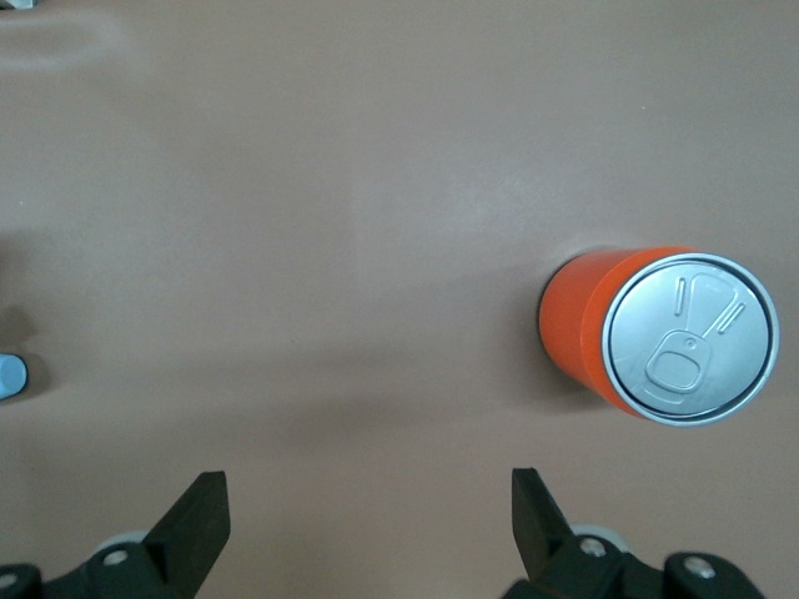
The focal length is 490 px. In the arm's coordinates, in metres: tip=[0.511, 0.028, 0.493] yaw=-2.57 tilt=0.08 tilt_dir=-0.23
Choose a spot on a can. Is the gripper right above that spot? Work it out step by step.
Can: pixel (664, 330)
Going straight down, the gripper lands at: (410, 323)
Gap right in the image: about 0.245 m
Gap up in the image: about 0.011 m
Image right, in the arm's axes = (cos(yaw), sin(yaw)) = (cos(-2.57), sin(-2.57)) = (-0.841, -0.541)
Image up, in the arm's axes = (-sin(yaw), cos(yaw)) = (0.541, -0.841)
Move = gap right * image right + gap up * image up = 0.245 * (-0.841, -0.541) + 0.011 * (0.541, -0.841) = (-0.200, -0.142) m
New position = tip + move = (0.511, 0.028) + (-0.200, -0.142) = (0.311, -0.114) m
Length of the move = sqrt((-0.200)^2 + (-0.142)^2) = 0.245 m
Lined up (within 0.02 m)? 0.245 >= 0.02, so no
